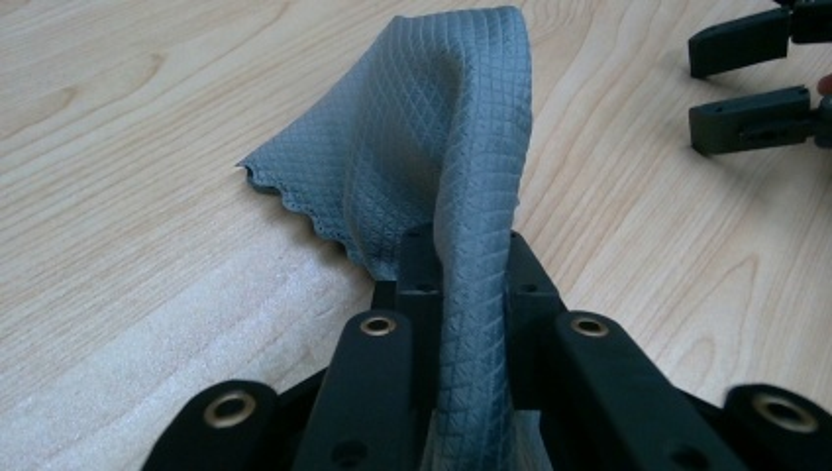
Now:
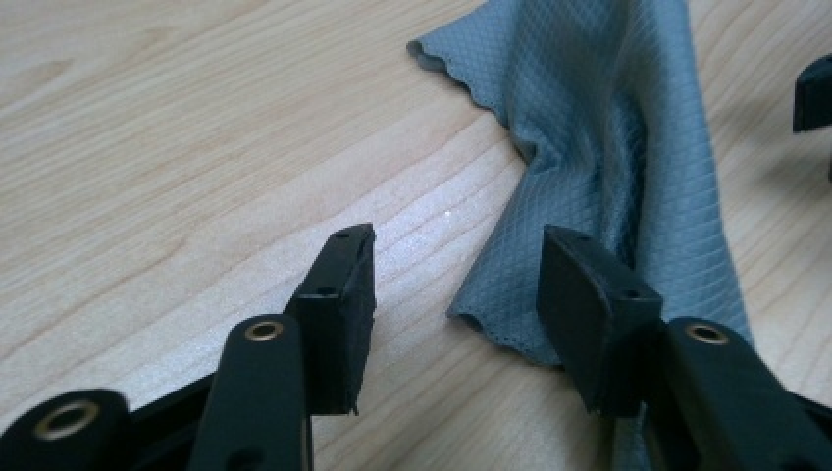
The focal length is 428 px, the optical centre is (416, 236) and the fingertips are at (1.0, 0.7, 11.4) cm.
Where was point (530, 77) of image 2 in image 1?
[375, 198]
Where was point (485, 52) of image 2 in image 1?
[323, 170]
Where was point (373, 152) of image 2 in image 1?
[185, 314]
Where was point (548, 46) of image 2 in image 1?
[387, 157]
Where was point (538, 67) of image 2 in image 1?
[383, 185]
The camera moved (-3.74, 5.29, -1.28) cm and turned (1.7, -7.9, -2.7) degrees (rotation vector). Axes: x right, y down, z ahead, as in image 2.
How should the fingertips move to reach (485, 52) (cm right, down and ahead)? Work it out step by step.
Same point in image 1: (323, 170)
Lens distortion: small
With the camera's turn undone = (323, 170) rotated by (-1.7, 7.9, 2.7) degrees = (386, 181)
Disparity in y = 181 - 52 = 129 px
Pixels from centre = 181 - 236 = -55 px
Depth = (focal length · move down - pixels from centre · move ahead) / disparity = (428 · 5.29 - (-55) · (-1.28)) / 129 = (2264.12 - 70.4) / 129 = 2193.72 / 129 = 17.0 cm
Right of the camera = (x - centre x) · depth / focal length = (485 - 416) · 17.0 / 428 = 2.7 cm
Down from the camera = (y - centre y) · depth / focal length = (52 - 236) · 17.0 / 428 = -7.3 cm
Offset = (right, down, depth) - fingertips = (2.7, -7.3, 17.0) - (1.0, 0.7, 11.4) = (1.7, -8.0, 5.6) cm
Between the fingers? no
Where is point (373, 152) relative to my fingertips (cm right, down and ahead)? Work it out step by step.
Same point in image 1: (185, 314)
Lens distortion: small
With the camera's turn undone = (185, 314) rotated by (-1.7, 7.9, 2.7) degrees = (252, 313)
Disparity in y = 313 - 152 = 161 px
Pixels from centre = 313 - 236 = 77 px
Depth = (focal length · move down - pixels from centre · move ahead) / disparity = (428 · 5.29 - 77 · (-1.28)) / 161 = (2264.12 - (-98.56)) / 161 = 2362.68 / 161 = 14.7 cm
Right of the camera = (x - centre x) · depth / focal length = (373 - 416) · 14.7 / 428 = -1.5 cm
Down from the camera = (y - centre y) · depth / focal length = (152 - 236) · 14.7 / 428 = -2.9 cm
Offset = (right, down, depth) - fingertips = (-1.5, -2.9, 14.7) - (1.0, 0.7, 11.4) = (-2.5, -3.6, 3.3) cm
Between the fingers? no
